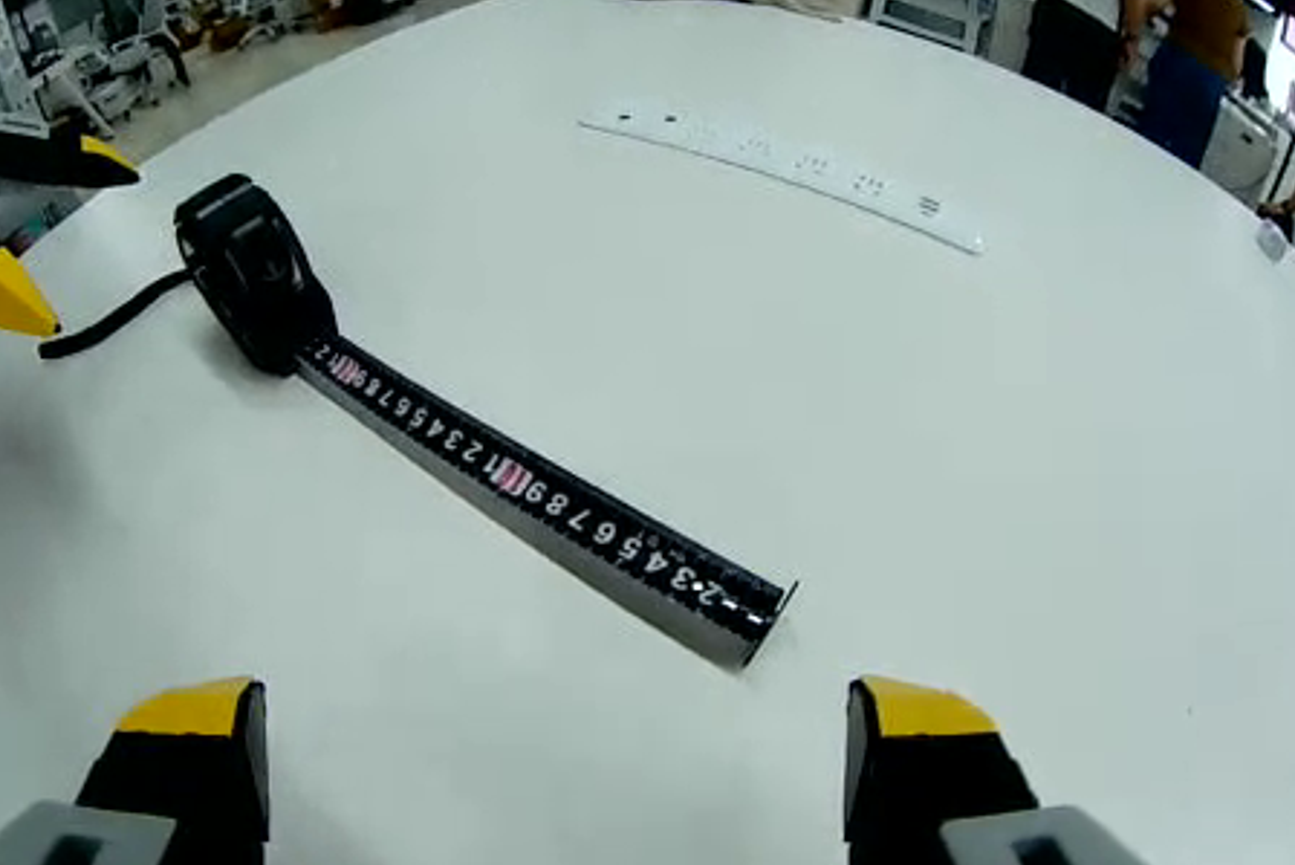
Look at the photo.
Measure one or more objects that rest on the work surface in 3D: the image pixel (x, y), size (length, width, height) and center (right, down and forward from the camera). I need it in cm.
black tape measure: [244, 256], [34.8, 9.3, 8.1], [-11.5, -2.7, 20.7] cm

